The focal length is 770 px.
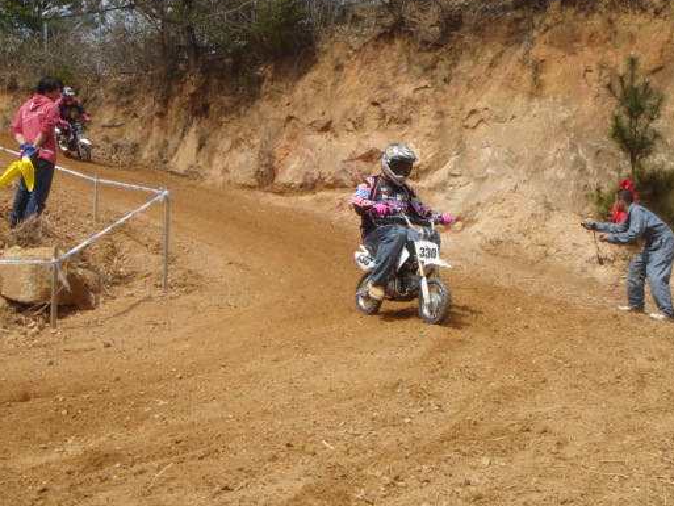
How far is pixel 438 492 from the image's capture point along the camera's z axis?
417 centimetres

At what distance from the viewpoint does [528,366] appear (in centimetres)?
665

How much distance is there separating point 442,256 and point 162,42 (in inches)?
466

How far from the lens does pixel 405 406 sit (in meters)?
5.52

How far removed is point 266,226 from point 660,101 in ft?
22.8

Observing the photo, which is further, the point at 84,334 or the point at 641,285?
the point at 641,285

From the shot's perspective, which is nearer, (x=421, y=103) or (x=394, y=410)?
(x=394, y=410)

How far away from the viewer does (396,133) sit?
16.0 meters

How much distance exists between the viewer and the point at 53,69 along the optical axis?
24145mm

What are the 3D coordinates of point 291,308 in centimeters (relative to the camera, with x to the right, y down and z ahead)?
(-52, 63, 880)

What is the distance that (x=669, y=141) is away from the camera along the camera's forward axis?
519 inches

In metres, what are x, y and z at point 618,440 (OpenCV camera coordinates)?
(1.80, 1.20, 4.98)

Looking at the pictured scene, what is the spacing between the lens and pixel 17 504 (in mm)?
3909

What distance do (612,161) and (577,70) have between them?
208 cm

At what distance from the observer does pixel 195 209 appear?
48.7 feet

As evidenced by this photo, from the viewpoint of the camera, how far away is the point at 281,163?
17652 mm

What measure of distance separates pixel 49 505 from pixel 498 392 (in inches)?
132

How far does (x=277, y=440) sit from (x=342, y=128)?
12.7 m

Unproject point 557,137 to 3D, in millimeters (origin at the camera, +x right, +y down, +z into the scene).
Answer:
(4023, -2108, 14053)

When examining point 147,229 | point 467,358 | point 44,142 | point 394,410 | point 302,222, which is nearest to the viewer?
point 394,410

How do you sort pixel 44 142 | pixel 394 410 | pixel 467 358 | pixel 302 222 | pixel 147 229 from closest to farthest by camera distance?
pixel 394 410 < pixel 467 358 < pixel 44 142 < pixel 147 229 < pixel 302 222

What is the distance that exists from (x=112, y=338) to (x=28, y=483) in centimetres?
323
